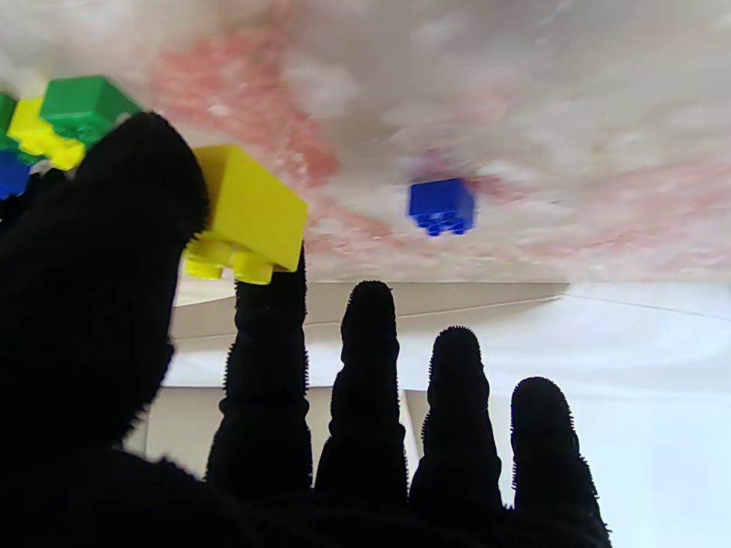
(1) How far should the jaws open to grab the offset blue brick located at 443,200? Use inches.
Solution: That'd be about 1.6in.
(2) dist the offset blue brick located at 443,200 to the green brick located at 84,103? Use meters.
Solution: I get 0.182m.
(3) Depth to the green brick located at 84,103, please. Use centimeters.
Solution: Roughly 17.9cm.
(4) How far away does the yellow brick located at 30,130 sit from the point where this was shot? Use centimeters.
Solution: I'd estimate 19.7cm.
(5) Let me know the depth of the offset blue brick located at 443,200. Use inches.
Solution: It's 9.3in away.
